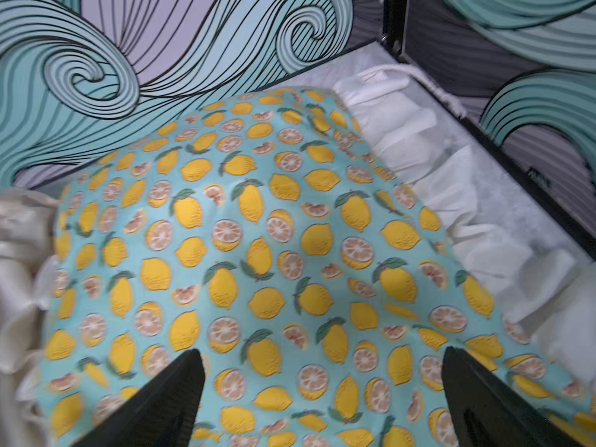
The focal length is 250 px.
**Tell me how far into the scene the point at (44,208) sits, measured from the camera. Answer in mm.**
around 313 mm

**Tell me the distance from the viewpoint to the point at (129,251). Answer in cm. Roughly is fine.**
around 19 cm

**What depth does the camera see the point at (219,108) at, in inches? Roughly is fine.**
around 10 in

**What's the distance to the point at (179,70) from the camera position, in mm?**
around 409 mm

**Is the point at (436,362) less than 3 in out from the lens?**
no

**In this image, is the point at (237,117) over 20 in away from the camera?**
no

